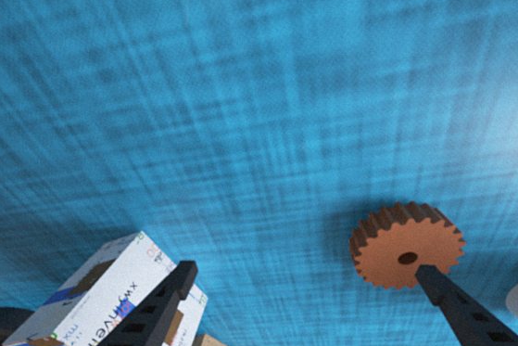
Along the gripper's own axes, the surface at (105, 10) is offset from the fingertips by seventy-six millimetres left, ninety-six millimetres up and thirty-four millimetres forward.
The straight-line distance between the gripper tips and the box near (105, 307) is ninety-nine millimetres.
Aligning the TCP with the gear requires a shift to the right.
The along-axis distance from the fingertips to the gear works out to nineteen millimetres.
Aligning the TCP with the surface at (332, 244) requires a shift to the right.
